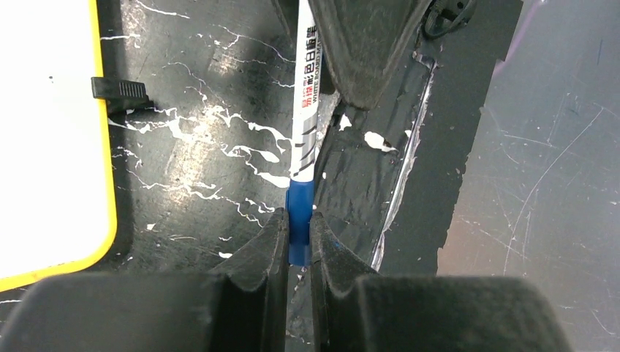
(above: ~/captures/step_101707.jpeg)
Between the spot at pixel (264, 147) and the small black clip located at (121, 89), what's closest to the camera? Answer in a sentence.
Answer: The closer one is the small black clip located at (121, 89).
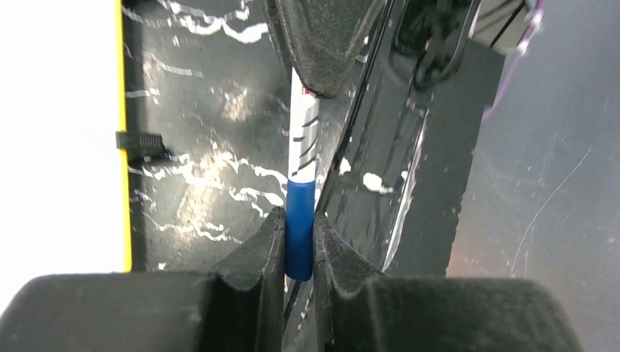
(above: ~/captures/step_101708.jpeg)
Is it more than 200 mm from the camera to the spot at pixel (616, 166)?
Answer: Yes
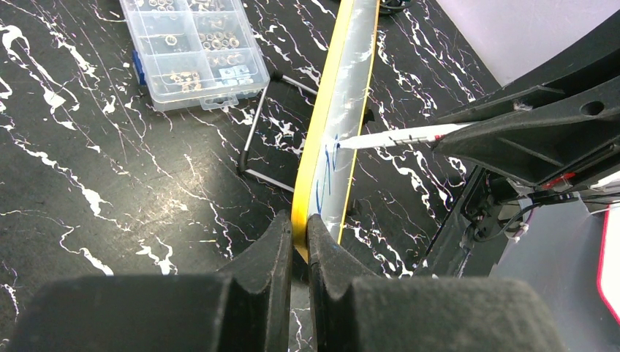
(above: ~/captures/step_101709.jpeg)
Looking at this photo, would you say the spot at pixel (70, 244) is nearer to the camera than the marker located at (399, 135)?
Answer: No
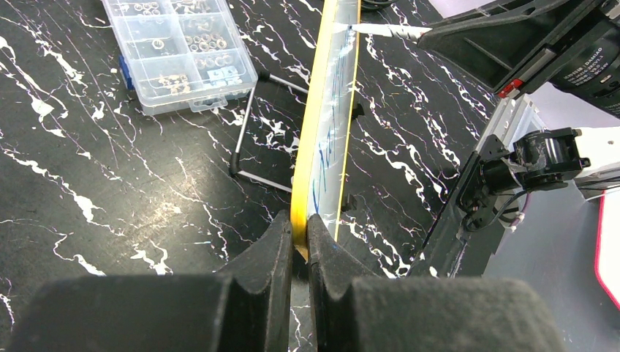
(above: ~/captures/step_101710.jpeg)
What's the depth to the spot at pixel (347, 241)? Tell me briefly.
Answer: Its depth is about 421 mm.
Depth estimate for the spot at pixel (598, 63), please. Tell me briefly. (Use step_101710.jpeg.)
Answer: 247 mm or so.
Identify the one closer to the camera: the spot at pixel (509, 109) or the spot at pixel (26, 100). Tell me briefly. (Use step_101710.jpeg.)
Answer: That's the spot at pixel (26, 100).
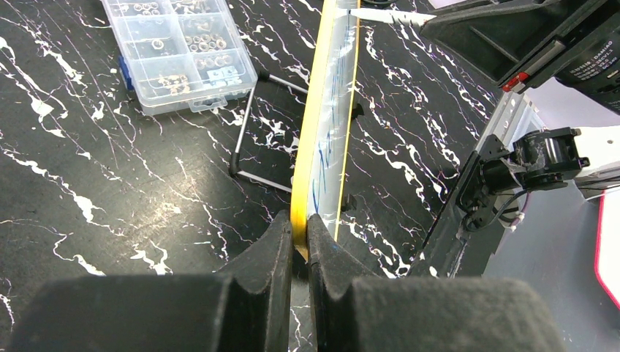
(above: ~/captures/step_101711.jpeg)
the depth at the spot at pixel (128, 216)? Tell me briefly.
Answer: Looks like 318 mm.
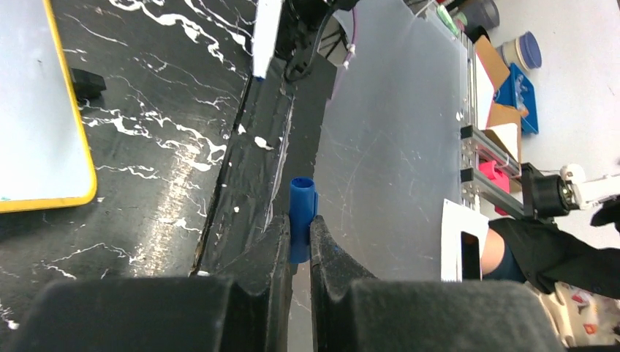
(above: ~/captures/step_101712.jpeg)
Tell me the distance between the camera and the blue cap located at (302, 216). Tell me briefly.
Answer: About 137 mm from the camera.
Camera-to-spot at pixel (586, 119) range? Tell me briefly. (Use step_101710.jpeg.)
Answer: Maybe 687 mm.
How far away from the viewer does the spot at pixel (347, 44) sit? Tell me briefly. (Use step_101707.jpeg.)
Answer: It's roughly 95 mm from the lens.
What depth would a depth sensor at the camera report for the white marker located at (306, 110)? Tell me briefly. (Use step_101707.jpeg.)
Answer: It's 126 mm away.
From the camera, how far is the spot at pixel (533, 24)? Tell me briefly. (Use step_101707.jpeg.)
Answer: Its depth is about 295 mm.
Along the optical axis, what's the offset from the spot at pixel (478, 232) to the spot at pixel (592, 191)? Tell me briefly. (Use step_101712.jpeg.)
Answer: The spot at pixel (592, 191) sits 103 mm further back.
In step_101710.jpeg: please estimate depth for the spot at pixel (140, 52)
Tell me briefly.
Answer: The camera is 311 mm from the spot at pixel (140, 52).
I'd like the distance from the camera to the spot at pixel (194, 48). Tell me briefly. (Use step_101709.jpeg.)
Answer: The camera is 346 mm from the spot at pixel (194, 48).
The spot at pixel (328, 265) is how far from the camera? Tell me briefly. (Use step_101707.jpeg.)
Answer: Maybe 84 mm.
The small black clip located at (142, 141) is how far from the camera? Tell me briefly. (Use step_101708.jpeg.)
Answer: About 224 mm from the camera.
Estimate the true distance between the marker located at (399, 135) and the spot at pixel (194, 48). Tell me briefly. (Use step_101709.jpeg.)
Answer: They're about 260 mm apart.
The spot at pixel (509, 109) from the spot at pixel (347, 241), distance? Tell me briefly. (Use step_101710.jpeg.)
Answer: Around 525 mm, point to point.
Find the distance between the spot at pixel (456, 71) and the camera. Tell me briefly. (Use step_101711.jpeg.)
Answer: The spot at pixel (456, 71) sits about 633 mm away.
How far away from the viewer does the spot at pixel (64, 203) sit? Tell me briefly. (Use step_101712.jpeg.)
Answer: 218 mm, roughly.
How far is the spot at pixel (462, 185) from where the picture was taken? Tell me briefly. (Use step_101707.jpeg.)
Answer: Looks like 271 mm.
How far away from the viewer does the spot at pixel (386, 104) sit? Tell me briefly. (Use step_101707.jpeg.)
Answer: Around 266 mm.
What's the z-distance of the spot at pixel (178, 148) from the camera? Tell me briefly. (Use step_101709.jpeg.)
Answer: Its depth is about 352 mm.
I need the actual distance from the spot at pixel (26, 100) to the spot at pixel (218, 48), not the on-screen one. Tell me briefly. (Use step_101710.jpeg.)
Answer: The distance is about 198 mm.
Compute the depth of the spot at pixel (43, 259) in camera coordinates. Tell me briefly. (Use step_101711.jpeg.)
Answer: It's roughly 280 mm from the lens.
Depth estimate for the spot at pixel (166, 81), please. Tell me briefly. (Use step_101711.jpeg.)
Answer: I'd say 317 mm.
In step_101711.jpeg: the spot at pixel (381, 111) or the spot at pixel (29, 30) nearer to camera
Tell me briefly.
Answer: The spot at pixel (29, 30).
